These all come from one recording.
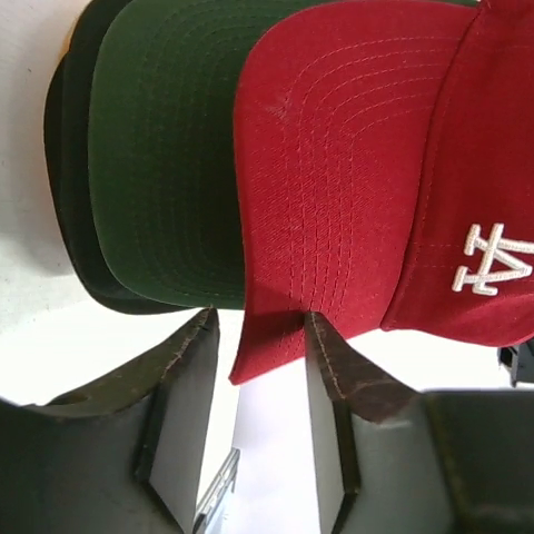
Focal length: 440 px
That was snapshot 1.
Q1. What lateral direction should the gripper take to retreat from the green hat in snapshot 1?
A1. Right

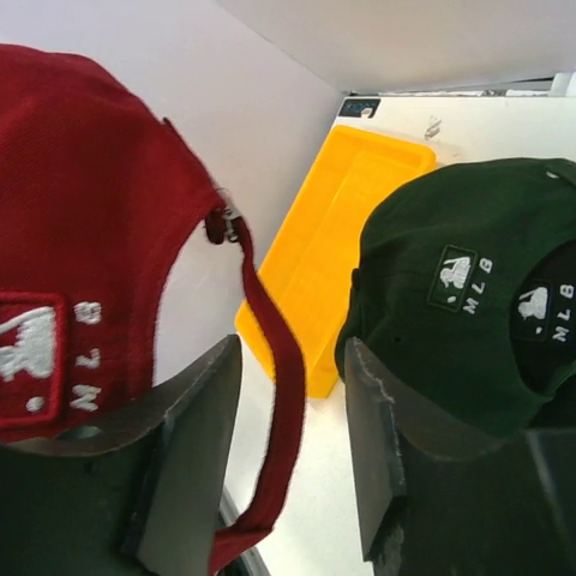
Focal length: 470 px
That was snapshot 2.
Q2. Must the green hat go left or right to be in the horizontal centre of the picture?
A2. Left

